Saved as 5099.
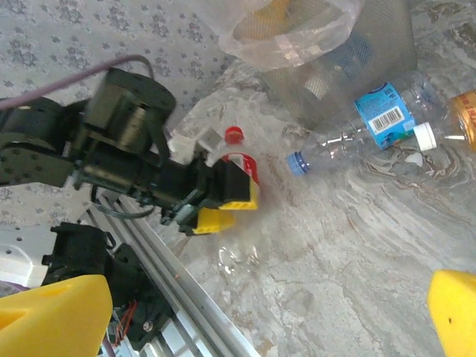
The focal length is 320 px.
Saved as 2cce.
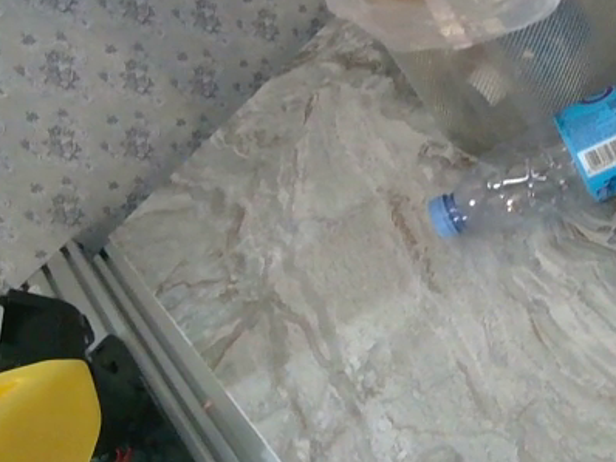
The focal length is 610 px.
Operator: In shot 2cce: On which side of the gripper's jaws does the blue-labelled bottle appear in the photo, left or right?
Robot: Right
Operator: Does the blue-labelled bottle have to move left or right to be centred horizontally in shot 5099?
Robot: Left
